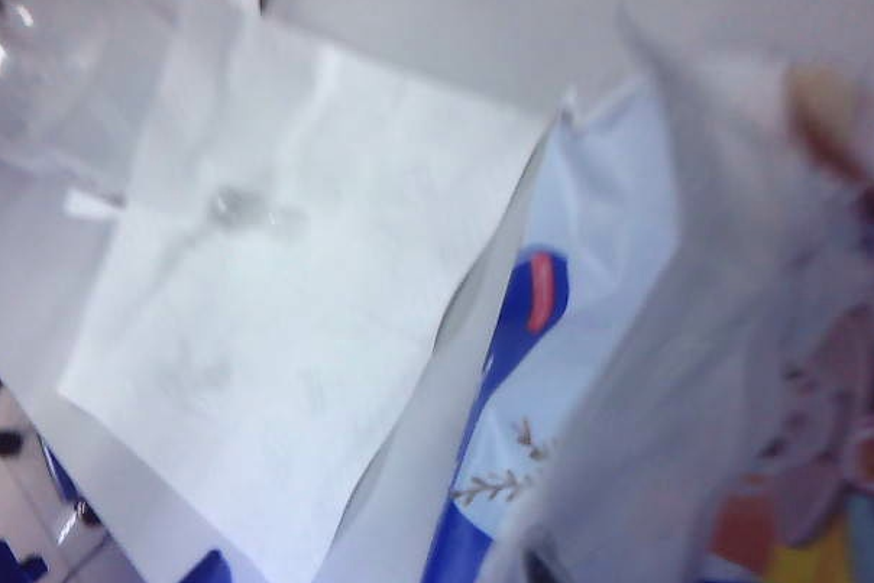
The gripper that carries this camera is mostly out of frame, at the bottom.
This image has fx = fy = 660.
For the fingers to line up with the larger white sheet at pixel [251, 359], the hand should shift 6.6 centimeters left.
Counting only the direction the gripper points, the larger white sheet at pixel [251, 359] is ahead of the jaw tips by 14.3 centimeters.
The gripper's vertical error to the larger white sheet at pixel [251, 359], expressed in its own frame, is 7.1 centimeters down.
